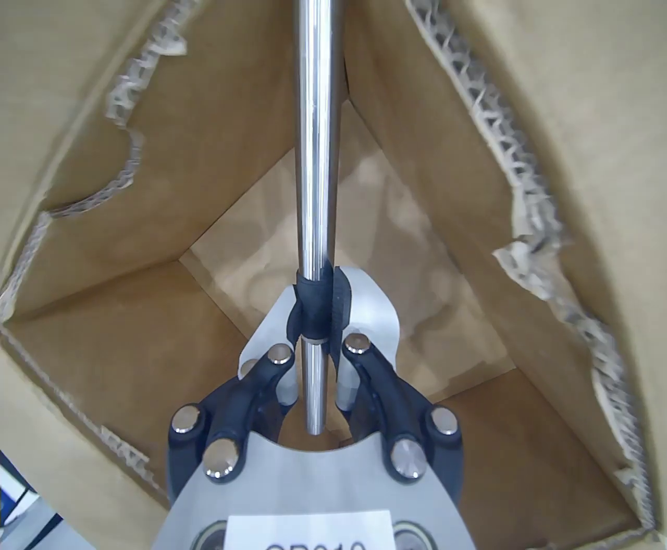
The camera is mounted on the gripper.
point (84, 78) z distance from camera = 2.9 inches
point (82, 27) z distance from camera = 2.5 inches
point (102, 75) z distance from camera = 2.9 inches
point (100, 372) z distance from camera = 5.9 inches
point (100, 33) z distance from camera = 2.6 inches
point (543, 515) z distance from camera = 5.4 inches
